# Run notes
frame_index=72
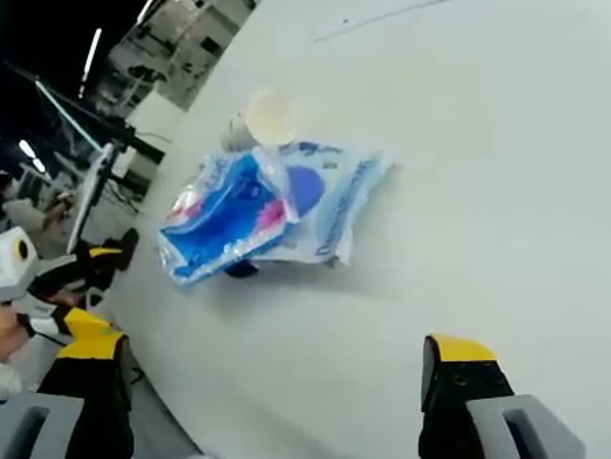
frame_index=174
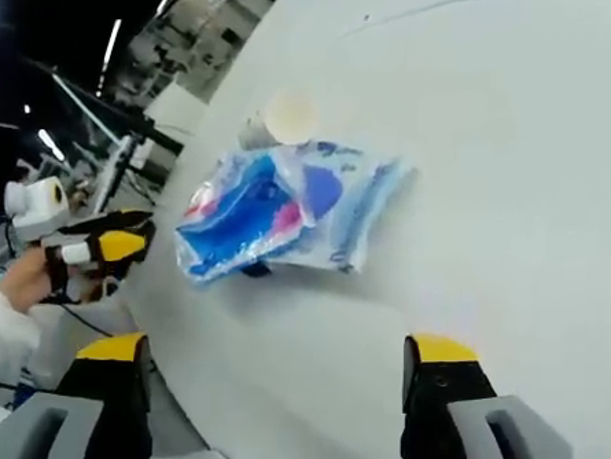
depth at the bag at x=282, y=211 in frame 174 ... 24 centimeters
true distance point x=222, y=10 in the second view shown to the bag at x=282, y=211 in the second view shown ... 452 centimeters
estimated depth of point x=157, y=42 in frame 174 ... 371 centimeters
